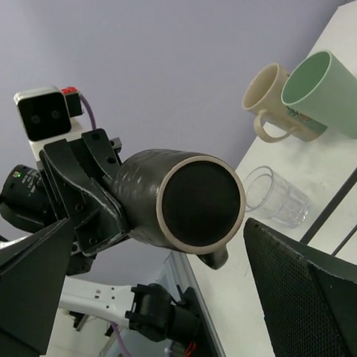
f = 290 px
### Lateral shift needed to align the end effector with the green cup at <332, 93>?
right: 23.2 cm

### How far forward along the tool axis does the green cup at <332, 93> sit relative to the gripper's fingertips?
25.8 cm

### teleop check: sideways distance from claw to the black mug at <173, 201>?
right: 0.8 cm

